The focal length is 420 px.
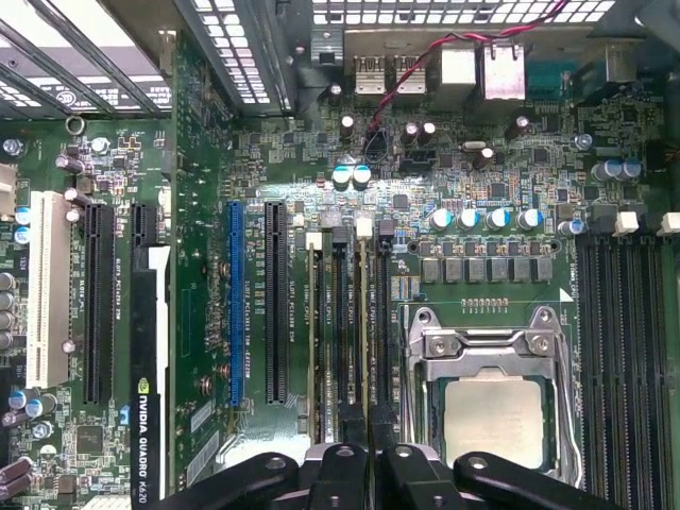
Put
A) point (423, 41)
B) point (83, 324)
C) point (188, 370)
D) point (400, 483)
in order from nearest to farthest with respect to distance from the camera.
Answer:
point (400, 483) → point (188, 370) → point (423, 41) → point (83, 324)

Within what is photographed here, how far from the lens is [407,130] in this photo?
185 millimetres

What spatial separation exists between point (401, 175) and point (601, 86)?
0.093 meters

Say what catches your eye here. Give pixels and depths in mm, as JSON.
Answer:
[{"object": "silver processor", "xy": [494, 415], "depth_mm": 184}, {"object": "motherboard", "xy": [478, 191], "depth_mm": 196}]

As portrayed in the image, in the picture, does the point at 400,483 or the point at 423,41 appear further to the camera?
the point at 423,41

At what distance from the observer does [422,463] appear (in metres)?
0.106

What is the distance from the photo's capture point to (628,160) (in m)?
0.197

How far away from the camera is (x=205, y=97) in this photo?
0.150m

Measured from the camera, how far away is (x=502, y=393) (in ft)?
0.606

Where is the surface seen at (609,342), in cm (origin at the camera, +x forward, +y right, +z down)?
(18.9, 12.3, 3.7)

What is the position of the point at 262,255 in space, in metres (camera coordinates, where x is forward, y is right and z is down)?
(0.195, -0.035, -0.003)

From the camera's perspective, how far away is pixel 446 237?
7.68 inches

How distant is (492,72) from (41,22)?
160 millimetres

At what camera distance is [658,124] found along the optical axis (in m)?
0.199

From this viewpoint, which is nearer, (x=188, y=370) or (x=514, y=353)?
(x=188, y=370)

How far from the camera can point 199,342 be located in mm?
143

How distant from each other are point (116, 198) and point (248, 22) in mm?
112

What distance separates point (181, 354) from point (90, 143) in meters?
0.130
